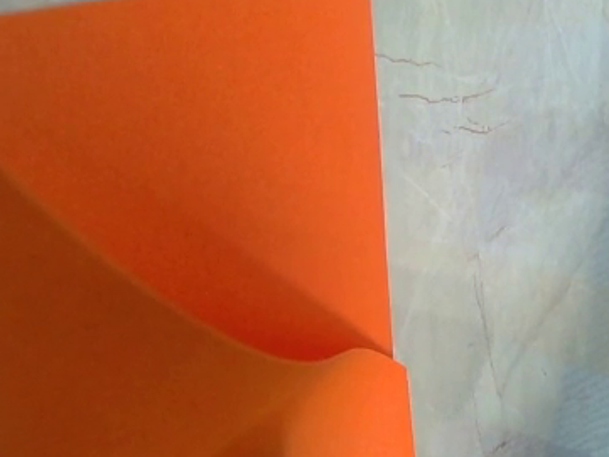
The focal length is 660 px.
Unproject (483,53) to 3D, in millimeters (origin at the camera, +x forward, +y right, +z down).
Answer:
(116, 30, -30)

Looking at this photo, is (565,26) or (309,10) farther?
(565,26)

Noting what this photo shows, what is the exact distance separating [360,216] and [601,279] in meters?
0.12

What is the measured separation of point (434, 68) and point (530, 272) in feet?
0.21

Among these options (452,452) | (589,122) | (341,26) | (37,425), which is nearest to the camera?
(37,425)

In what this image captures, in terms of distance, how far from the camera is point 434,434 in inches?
5.09

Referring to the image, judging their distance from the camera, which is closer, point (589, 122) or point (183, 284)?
point (183, 284)

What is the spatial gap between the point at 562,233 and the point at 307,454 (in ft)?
0.32

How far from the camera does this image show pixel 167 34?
0.07 m

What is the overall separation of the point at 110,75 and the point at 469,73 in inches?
2.76

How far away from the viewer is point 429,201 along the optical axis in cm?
11.2

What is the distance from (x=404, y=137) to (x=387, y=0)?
0.066 ft

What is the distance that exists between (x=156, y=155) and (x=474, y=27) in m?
0.07

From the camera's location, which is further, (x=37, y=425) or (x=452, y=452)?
(x=452, y=452)

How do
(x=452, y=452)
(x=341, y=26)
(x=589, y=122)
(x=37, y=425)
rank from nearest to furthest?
(x=37, y=425) < (x=341, y=26) < (x=452, y=452) < (x=589, y=122)

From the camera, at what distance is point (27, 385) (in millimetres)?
61

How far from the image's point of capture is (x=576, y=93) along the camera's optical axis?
150mm

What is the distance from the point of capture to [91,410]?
6.6 cm

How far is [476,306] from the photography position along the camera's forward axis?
133 mm

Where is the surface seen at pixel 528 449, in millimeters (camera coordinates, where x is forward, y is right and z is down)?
(174, 60, 59)

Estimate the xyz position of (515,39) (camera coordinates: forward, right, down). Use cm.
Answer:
(12.4, 3.8, -3.4)

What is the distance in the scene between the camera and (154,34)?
65mm

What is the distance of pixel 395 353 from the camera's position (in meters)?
0.11
